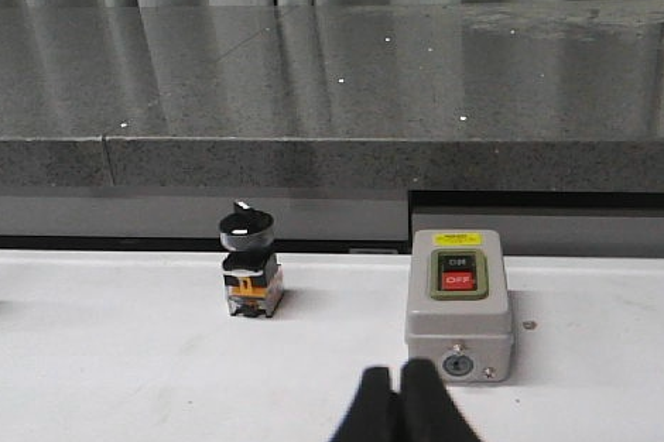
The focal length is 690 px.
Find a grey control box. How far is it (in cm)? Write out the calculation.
Position in the image: (458, 302)
Endpoints: (407, 306), (509, 306)
Size in the image = 509 - 407 = 102 px
Physical size ~ 5.5 cm
Distance from the camera = focal length * physical size / size in the image = 690 * 5.5 / 102 = 37.2 cm
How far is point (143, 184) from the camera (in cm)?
52.1
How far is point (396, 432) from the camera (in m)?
0.089
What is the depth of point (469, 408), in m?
0.379
